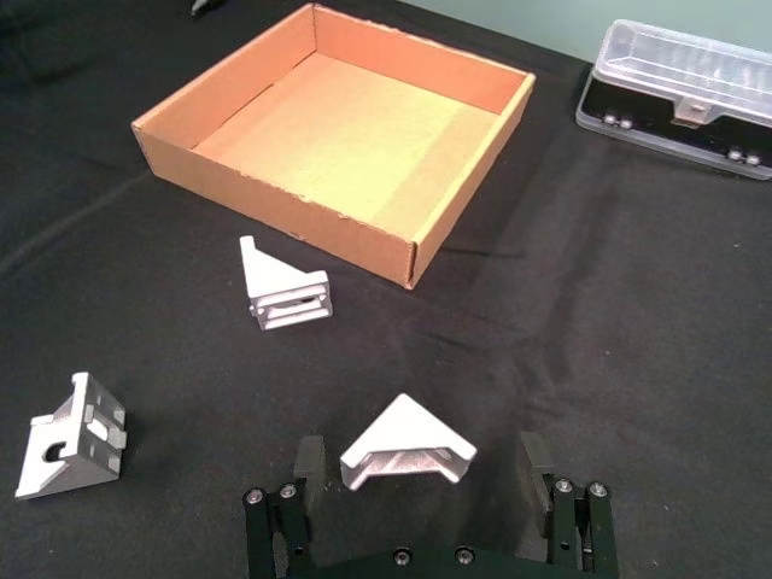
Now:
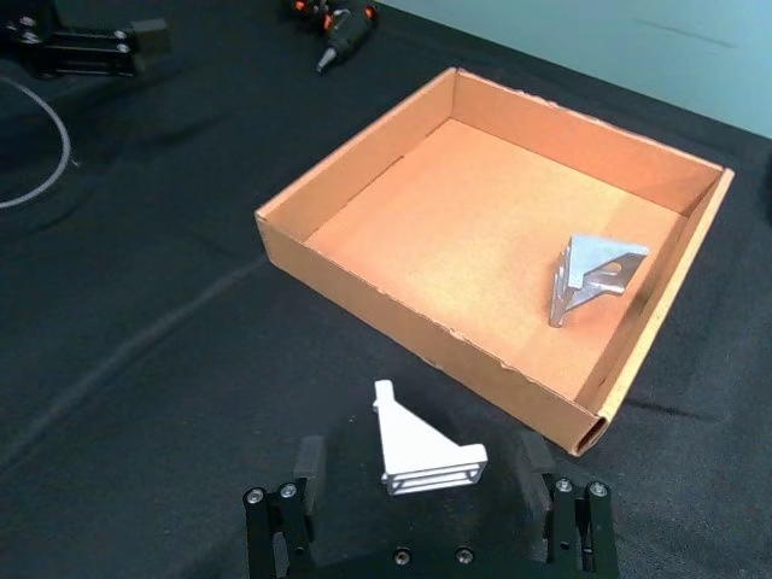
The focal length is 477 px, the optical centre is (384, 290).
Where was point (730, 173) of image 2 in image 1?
[531, 76]
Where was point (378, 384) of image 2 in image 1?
[242, 239]
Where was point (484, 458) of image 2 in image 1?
[325, 280]
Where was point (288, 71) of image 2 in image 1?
[163, 17]
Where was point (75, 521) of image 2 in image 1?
out of view
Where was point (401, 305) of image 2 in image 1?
[260, 183]
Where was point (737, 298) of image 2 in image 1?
[543, 175]
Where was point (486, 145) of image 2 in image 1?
[347, 72]
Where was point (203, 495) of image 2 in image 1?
[104, 347]
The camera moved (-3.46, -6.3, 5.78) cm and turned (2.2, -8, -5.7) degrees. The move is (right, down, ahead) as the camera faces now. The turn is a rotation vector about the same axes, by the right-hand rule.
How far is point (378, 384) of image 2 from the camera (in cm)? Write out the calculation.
Match in image 1: (242, 239)
Lens distortion: small
Without the rotation = (242, 239) rotated by (-2.2, 8, 5.7) degrees = (317, 249)
Disparity in y = 249 - 384 = -135 px
Pixels from centre = 249 - 290 = -41 px
Depth = (focal length * move down - pixels from centre * move ahead) / disparity = (477 * (-6.3) - (-41) * 5.78) / (-135) = (-3005.1 - (-236.98)) / (-135) = -2768.12 / (-135) = 20.5 cm
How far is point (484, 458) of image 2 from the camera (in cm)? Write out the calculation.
Match in image 1: (325, 280)
Lens distortion: small
Without the rotation = (325, 280) rotated by (-2.2, 8, 5.7) degrees = (392, 296)
Disparity in y = 296 - 458 = -162 px
Pixels from centre = 296 - 290 = 6 px
Depth = (focal length * move down - pixels from centre * move ahead) / disparity = (477 * (-6.3) - 6 * 5.78) / (-162) = (-3005.1 - 34.68) / (-162) = -3039.78 / (-162) = 18.8 cm
